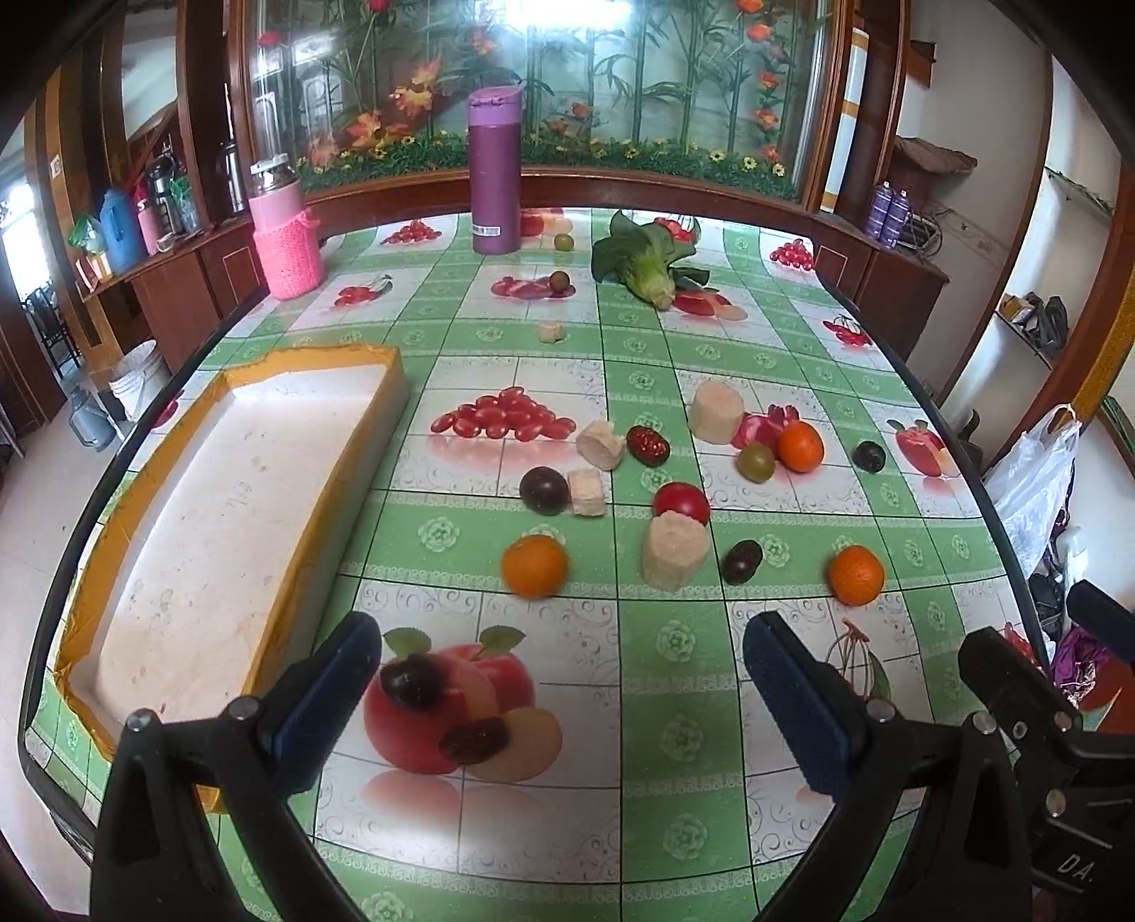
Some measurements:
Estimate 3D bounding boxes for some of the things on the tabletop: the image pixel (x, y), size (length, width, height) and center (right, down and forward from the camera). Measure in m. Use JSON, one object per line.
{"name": "orange fruit", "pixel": [857, 576], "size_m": [0.034, 0.026, 0.029], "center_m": [0.161, 0.065, 0.203]}
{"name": "beige food chunk", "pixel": [676, 545], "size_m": [0.031, 0.029, 0.031], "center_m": [0.052, 0.048, 0.210]}
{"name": "orange fruit", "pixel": [534, 567], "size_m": [0.030, 0.025, 0.023], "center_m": [-0.016, 0.053, 0.205]}
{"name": "beige food chunk", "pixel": [585, 484], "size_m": [0.020, 0.017, 0.023], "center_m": [0.010, 0.021, 0.236]}

